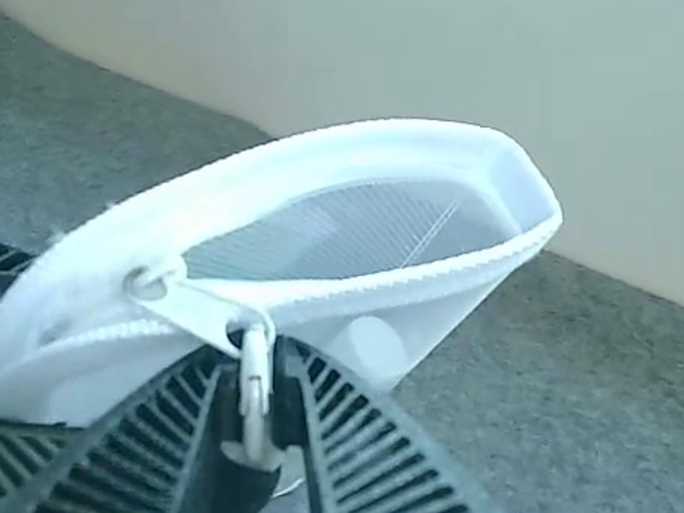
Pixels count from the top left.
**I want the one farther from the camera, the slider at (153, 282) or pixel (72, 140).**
Pixel (72, 140) is the farther one.

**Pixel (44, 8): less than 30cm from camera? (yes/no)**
no

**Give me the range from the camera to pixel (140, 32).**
I'd estimate 63.1cm.

